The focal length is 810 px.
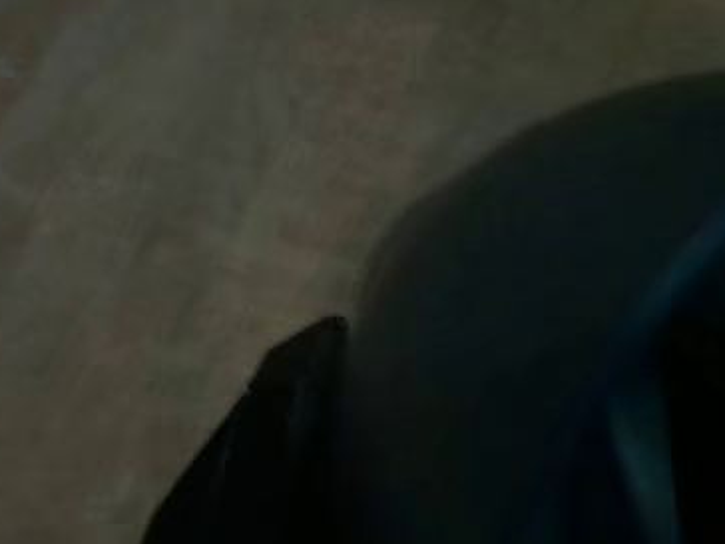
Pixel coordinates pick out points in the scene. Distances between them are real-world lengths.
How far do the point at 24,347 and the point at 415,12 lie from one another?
0.374ft

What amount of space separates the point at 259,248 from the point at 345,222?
0.018 metres

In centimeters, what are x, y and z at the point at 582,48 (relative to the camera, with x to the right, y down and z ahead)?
(5.1, -5.2, 18.3)

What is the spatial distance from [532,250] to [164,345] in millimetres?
89

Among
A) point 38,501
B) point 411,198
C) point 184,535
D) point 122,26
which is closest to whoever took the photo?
point 184,535

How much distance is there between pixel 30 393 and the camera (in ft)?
0.510

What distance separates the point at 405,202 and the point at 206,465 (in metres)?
0.096

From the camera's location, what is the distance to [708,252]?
79 millimetres

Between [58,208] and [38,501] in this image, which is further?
[58,208]

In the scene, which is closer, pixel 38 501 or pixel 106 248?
pixel 38 501

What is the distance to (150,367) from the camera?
0.510 feet

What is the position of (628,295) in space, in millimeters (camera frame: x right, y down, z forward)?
(26, 2, 77)

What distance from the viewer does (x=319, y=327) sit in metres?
0.100

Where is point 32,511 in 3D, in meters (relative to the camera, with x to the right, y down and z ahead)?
(-0.057, 0.041, 0.145)

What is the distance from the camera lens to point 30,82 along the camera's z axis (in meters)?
0.193

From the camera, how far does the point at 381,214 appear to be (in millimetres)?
165

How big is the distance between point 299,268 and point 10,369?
0.189 ft

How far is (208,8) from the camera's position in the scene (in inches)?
7.83

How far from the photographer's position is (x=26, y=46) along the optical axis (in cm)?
19.9

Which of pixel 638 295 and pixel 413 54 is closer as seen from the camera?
pixel 638 295

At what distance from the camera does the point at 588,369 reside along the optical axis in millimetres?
75

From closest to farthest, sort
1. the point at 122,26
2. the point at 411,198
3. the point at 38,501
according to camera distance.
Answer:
the point at 38,501 < the point at 411,198 < the point at 122,26
